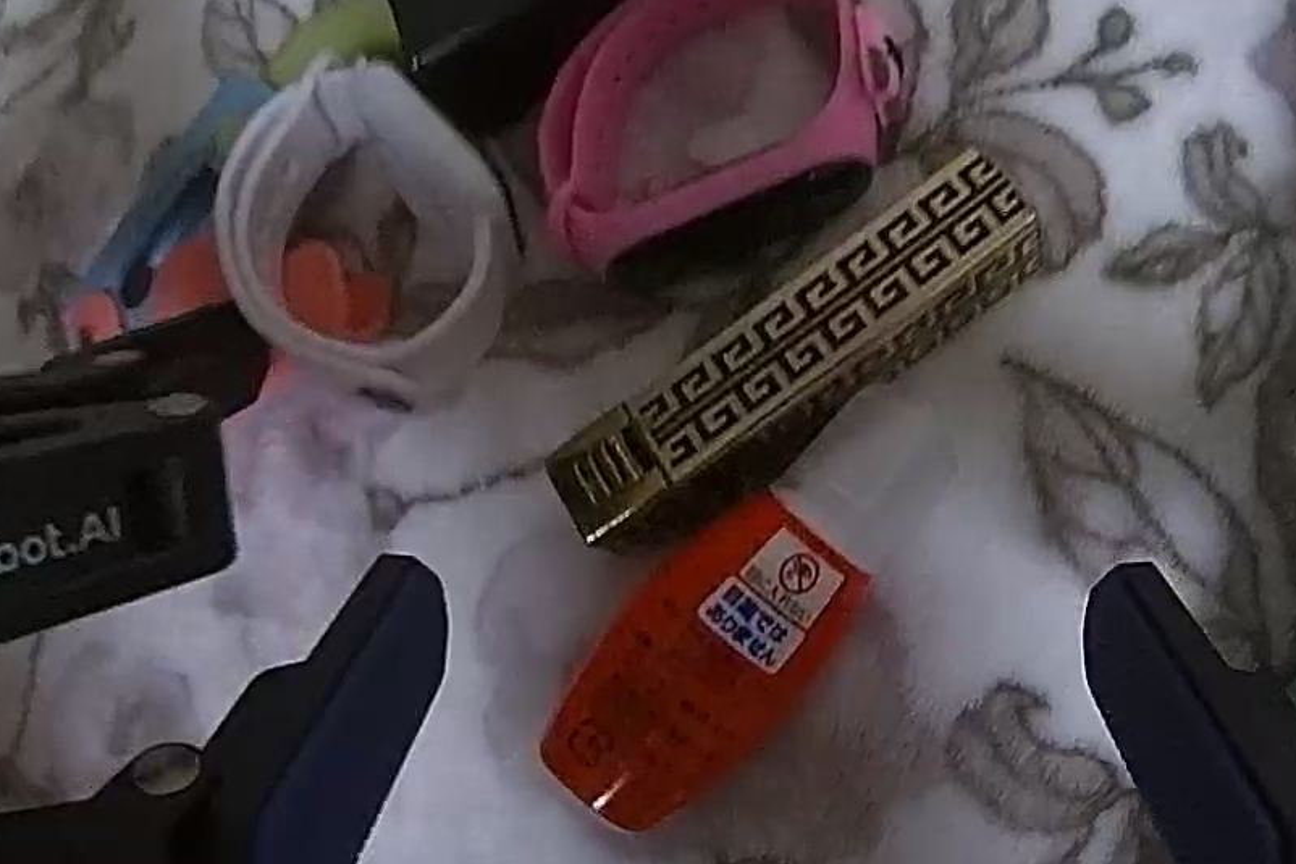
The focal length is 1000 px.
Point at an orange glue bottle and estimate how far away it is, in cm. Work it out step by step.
Pixel: (742, 614)
Edge pixels: (682, 544), (825, 663)
Span in the image = √((825 − 682)² + (663 − 544)²) = 186 px
True span ≈ 2.6 cm
Distance = focal length × true span ÷ span in the image = 1000 × 2.6 ÷ 186 = 14.0 cm
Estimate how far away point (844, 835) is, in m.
0.13
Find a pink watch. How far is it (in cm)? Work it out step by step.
Pixel: (797, 184)
Edge pixels: (542, 168), (900, 48)
Span in the image = √((900 − 542)² + (168 − 48)²) = 378 px
True span ≈ 6.2 cm
Distance = focal length × true span ÷ span in the image = 1000 × 6.2 ÷ 378 = 16.4 cm
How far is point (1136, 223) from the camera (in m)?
0.15
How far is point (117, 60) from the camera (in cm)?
22.1
